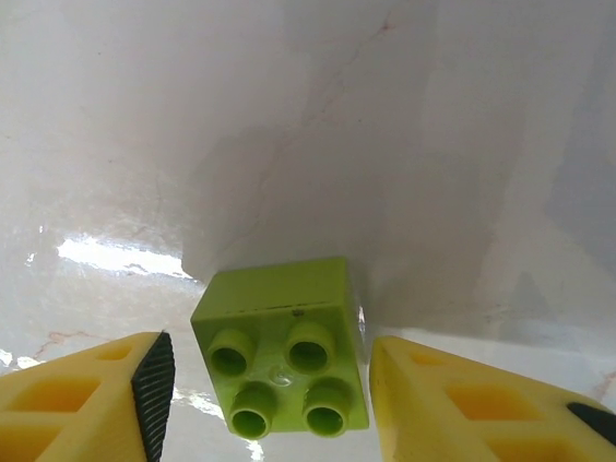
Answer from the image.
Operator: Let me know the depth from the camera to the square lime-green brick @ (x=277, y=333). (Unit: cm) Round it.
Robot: It's about 8 cm away.
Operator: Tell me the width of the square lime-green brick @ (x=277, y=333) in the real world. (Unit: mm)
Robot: 31 mm
